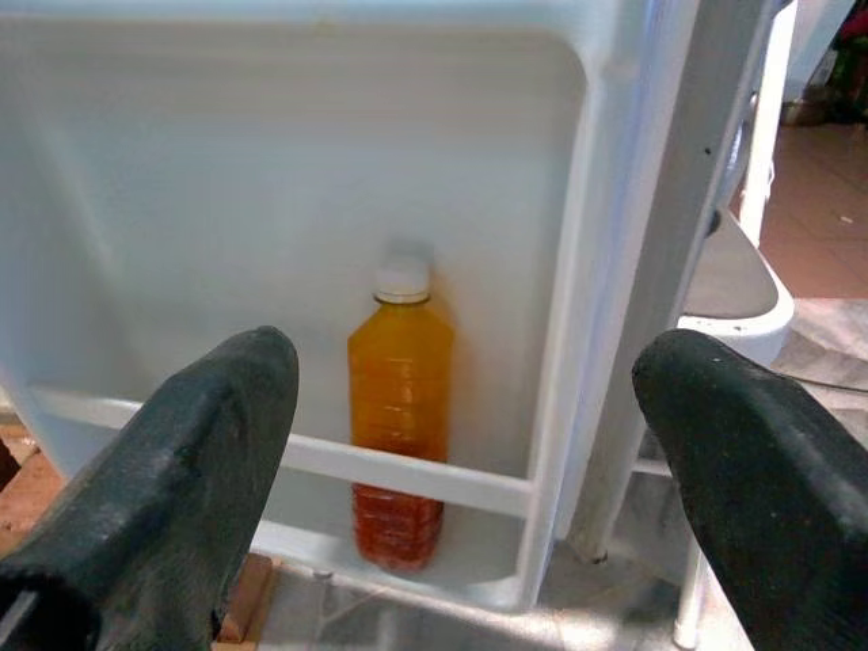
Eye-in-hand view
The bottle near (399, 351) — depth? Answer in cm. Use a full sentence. Seen from the camera, the bottle near (399, 351) lies at a depth of 29.9 centimeters.
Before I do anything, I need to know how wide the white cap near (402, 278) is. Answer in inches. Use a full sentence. The estimated width of the white cap near (402, 278) is 1.1 inches.
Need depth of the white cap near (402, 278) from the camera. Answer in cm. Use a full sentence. The white cap near (402, 278) lies at roughly 29.6 centimeters from the camera.
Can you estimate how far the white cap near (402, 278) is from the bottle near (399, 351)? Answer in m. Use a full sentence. The distance from the bottle near (399, 351) to the white cap near (402, 278) is 0.040 meters.
